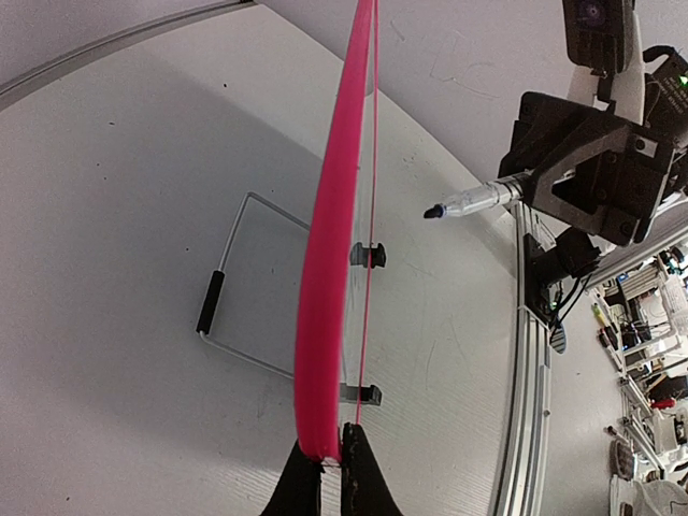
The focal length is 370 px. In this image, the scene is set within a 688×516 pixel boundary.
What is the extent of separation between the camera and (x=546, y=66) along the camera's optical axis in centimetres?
53.8

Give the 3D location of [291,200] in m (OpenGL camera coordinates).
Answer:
(-0.047, 0.056, -0.398)

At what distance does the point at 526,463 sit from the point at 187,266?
0.48 metres

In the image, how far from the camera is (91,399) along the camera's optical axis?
8.06 inches

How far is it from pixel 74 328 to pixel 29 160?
16.7 centimetres

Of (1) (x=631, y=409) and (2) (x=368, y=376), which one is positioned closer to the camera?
(2) (x=368, y=376)

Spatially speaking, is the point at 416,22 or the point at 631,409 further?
the point at 631,409

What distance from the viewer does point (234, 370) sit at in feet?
0.91

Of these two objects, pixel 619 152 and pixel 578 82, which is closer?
pixel 619 152

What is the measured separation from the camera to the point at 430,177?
0.60 meters

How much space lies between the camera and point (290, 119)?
467 millimetres

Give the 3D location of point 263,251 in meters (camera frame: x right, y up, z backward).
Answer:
(-0.068, 0.001, -0.347)

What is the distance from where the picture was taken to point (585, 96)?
172 millimetres

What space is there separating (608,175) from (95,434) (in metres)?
0.36

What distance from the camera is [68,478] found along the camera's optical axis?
6.59 inches

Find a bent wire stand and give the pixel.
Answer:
(211,301)

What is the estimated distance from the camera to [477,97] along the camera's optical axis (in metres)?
0.63

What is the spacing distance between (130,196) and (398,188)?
365mm
